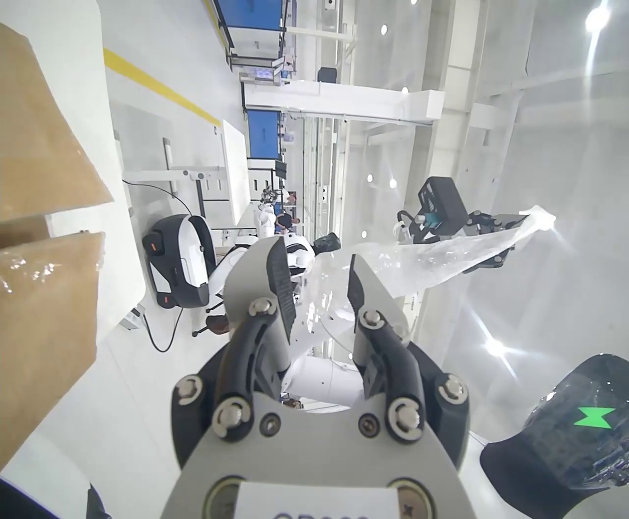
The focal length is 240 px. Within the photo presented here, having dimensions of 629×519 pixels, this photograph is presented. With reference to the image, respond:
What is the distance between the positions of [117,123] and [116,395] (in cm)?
152.1

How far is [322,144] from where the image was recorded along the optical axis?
6.96 m

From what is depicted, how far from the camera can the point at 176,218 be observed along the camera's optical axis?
63.82 inches

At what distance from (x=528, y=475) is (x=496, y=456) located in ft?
0.16

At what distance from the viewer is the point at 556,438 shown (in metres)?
0.30

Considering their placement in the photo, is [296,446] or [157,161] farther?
[157,161]

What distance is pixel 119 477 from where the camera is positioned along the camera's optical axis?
1.12m

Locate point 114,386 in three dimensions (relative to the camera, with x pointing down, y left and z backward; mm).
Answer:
(681, 1110, -1185)

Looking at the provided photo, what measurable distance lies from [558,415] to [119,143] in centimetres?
203.6

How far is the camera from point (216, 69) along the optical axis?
10.935 feet

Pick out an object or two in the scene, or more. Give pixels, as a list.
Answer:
- sheet (441, 261)

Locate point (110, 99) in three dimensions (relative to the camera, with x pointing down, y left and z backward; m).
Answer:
(-0.889, 1.172, -1.206)

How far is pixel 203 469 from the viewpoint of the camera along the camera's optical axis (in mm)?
52

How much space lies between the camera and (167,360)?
1796 mm

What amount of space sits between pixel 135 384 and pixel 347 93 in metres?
6.07

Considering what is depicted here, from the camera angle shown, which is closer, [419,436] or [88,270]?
[419,436]

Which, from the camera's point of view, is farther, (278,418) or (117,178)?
(117,178)

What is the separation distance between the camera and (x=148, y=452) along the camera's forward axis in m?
1.42
